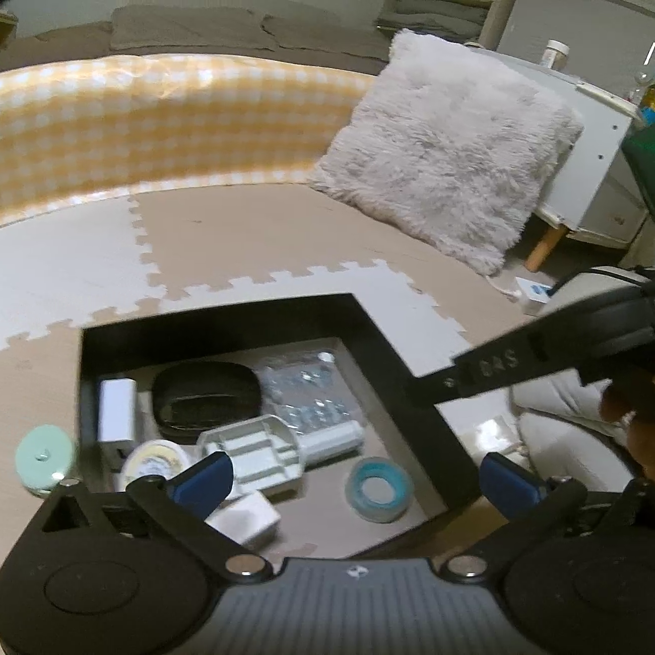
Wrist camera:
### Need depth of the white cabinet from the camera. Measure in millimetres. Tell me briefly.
From the viewpoint of this photo, the white cabinet is 462 millimeters away.

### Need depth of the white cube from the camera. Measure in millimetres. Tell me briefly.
From the viewpoint of this photo, the white cube is 177 millimeters away.

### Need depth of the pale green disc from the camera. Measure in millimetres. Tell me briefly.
From the viewpoint of this photo, the pale green disc is 176 millimeters away.

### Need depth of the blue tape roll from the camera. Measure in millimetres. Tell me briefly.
From the viewpoint of this photo, the blue tape roll is 244 millimeters away.

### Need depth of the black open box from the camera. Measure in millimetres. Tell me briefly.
From the viewpoint of this photo, the black open box is 262 millimeters away.

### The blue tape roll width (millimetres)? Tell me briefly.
The physical width of the blue tape roll comes out to 45 millimeters.

